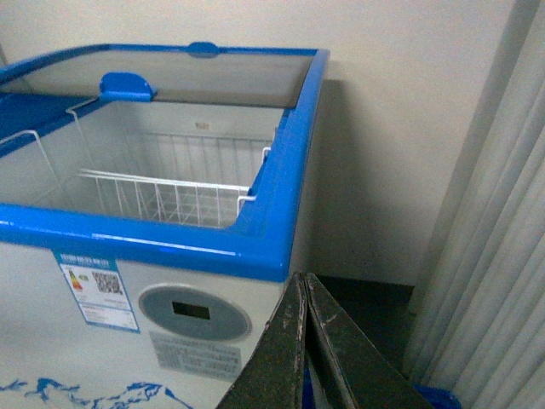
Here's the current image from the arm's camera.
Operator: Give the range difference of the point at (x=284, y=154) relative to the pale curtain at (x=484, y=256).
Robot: -25.6 cm.
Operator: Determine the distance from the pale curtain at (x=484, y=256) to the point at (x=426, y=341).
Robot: 35.9 cm.
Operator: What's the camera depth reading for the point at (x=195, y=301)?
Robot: 32.8 cm.
